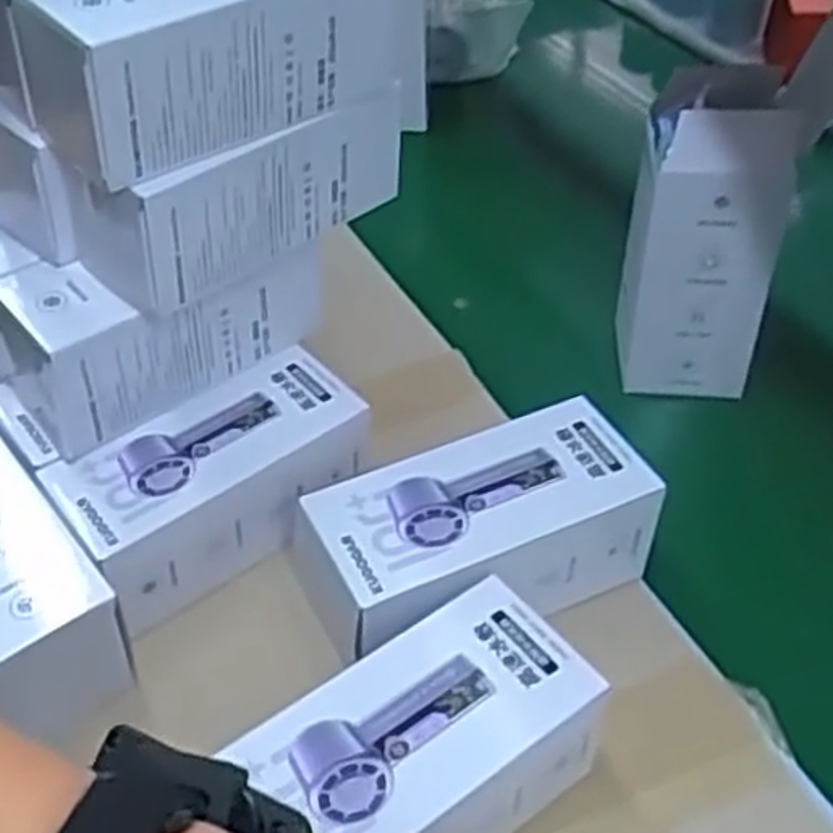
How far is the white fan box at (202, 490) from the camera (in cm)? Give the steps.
Edge pixels: (89, 553), (359, 396)
True span ≈ 16.6 cm
Span in pixels = √((359 - 89)² + (553 - 396)²) = 312 px
Focal length ≈ 1070 px
Depth = focal length × true span / span in pixels = 1070 × 16.6 / 312 = 56.9 cm
